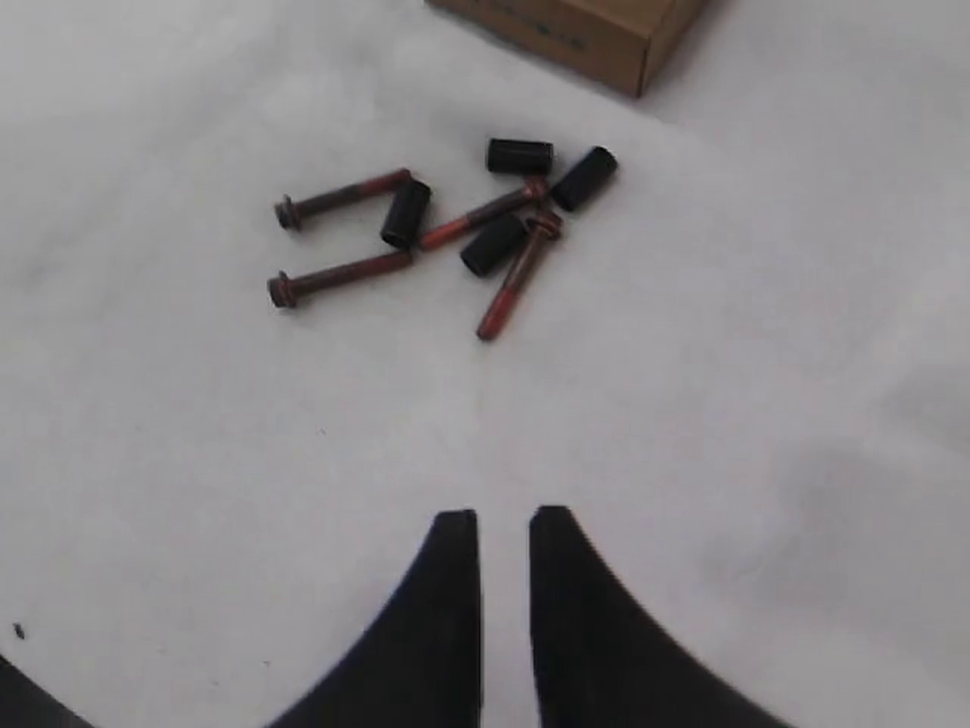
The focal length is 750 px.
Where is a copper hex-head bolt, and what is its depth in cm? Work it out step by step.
Location: (534, 193)
Edge pixels: (420, 247), (547, 183)
Size in pixels = sqrt((547 - 420)**2 + (247 - 183)**2) = 142 px
Actual size ~ 7.5 cm
Depth = focal length * actual size / size in pixels = 750 * 7.5 / 142 = 39.6 cm
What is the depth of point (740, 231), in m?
0.388
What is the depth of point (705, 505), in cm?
34.6
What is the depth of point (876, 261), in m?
0.377
